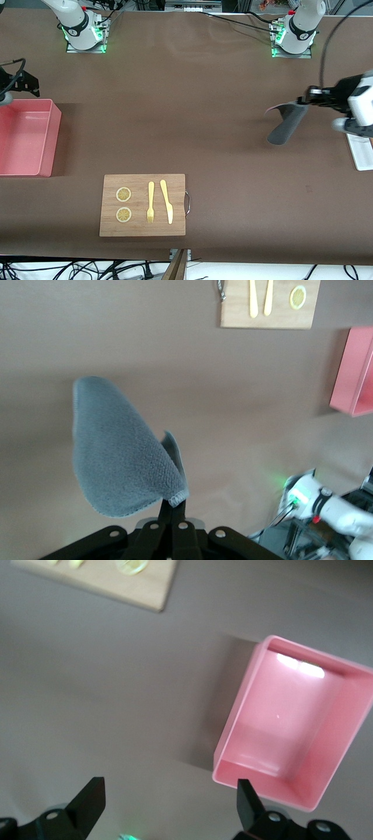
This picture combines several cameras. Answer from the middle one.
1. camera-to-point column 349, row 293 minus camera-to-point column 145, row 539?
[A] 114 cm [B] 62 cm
[B]
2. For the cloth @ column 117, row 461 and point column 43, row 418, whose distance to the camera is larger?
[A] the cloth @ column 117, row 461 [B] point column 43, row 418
[B]
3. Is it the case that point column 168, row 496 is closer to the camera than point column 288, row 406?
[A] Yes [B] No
[A]
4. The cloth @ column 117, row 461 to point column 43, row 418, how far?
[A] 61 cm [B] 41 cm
[B]
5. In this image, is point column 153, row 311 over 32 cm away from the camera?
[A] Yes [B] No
[A]
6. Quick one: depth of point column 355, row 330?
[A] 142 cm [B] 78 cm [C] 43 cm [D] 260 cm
[B]
